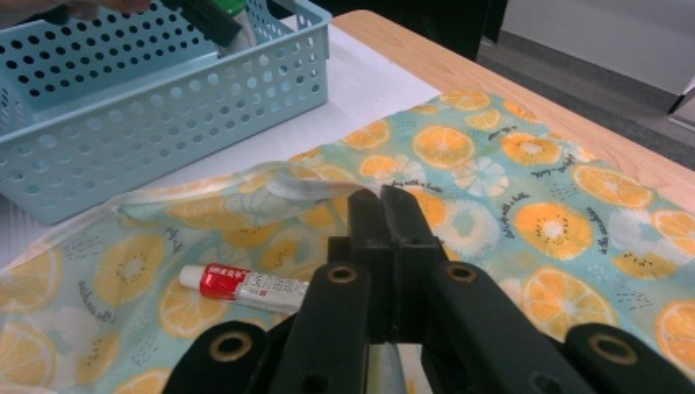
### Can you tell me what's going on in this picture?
A black gripper reaches over a table covered with an orange-slice-patterned cloth, where a red and white tube lies near a light blue perforated basket.

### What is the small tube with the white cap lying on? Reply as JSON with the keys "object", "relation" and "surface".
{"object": "tube", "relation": "on", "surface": "fruit-patterned cloth"}

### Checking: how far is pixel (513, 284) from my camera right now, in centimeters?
21.7 cm

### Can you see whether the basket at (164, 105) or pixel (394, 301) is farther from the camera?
the basket at (164, 105)

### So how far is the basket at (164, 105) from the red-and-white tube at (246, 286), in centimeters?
15.5 cm

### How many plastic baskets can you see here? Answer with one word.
One

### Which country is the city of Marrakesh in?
Marrakesh is in Morocco.

